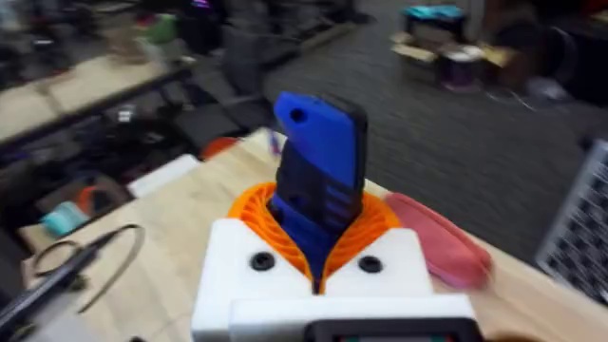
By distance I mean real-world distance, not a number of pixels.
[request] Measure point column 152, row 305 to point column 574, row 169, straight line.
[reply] approx. 2.58 metres
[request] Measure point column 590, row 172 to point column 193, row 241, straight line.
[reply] approx. 1.52 metres
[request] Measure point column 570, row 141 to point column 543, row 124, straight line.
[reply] approx. 0.25 metres
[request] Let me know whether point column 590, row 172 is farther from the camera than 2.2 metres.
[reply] no
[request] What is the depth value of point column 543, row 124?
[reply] approx. 2.69 metres
